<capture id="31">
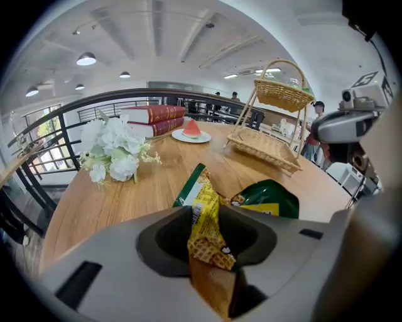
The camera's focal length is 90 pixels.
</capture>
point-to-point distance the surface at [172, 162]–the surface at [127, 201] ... 4.9 inches
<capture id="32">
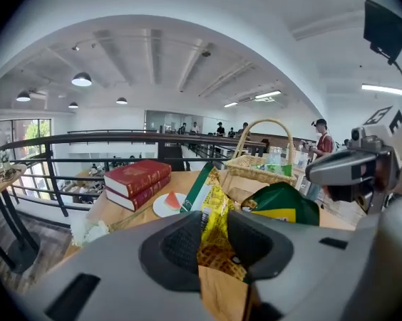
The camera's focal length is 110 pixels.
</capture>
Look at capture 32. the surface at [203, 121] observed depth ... 231.8 inches
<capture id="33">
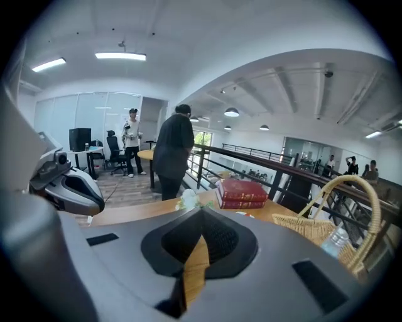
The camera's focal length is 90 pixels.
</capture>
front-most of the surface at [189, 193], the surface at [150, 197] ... The surface at [189, 193]
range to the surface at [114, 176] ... 76.2 inches
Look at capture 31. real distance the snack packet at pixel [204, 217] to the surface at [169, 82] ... 243.7 inches
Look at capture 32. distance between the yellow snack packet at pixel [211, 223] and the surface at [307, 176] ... 5.7 inches
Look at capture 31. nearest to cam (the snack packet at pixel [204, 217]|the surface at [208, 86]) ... The snack packet at pixel [204, 217]
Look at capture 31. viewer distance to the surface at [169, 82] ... 163.4 inches
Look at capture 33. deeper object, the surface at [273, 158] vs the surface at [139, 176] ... The surface at [273, 158]
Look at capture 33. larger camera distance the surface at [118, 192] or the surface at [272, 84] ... The surface at [272, 84]
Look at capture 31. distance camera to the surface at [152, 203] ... 4.8 inches
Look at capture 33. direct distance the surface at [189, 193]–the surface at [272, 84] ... 167.4 inches
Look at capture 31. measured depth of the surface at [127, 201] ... 4.4 inches
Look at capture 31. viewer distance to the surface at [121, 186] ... 5.1 inches
